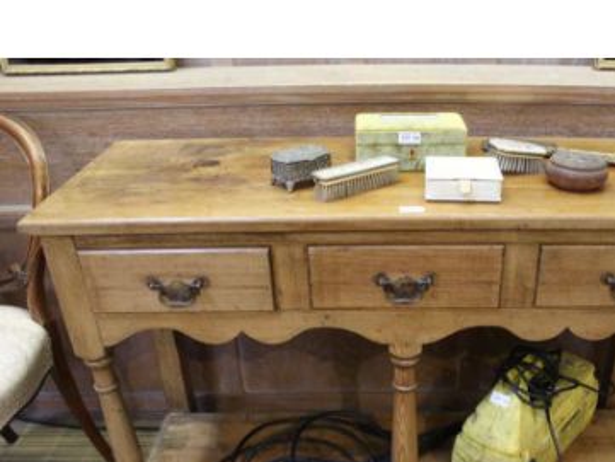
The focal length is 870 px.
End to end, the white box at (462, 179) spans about 0.14 meters.
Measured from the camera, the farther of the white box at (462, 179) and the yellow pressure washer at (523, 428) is the yellow pressure washer.
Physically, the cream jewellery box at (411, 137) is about 0.23 meters in length.
